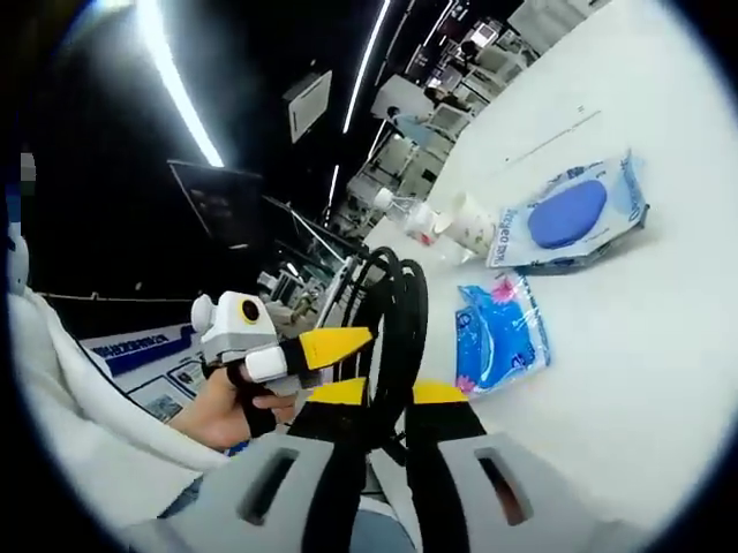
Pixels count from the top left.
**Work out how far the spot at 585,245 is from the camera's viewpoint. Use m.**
0.156 m

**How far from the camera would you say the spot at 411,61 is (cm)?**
250.3 cm

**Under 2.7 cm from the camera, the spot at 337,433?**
no

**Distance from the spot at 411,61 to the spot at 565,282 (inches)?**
149.0 in

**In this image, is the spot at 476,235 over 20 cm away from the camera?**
yes

